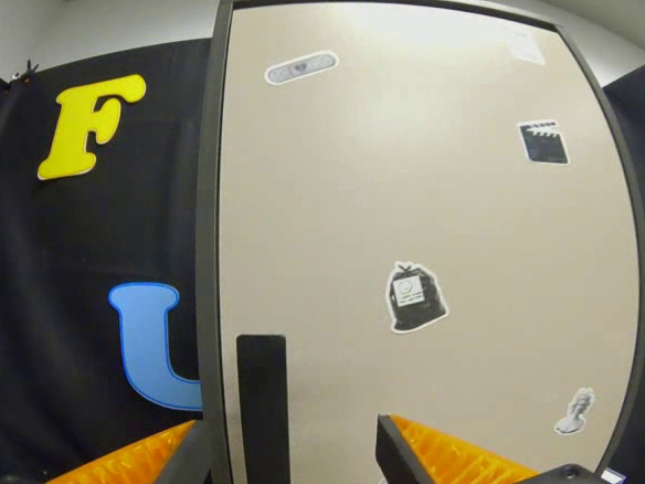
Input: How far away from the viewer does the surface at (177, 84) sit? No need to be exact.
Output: I'd estimate 71 centimeters.
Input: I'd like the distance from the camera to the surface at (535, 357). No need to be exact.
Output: Maybe 22 centimeters.
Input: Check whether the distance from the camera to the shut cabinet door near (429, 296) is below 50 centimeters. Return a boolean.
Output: True
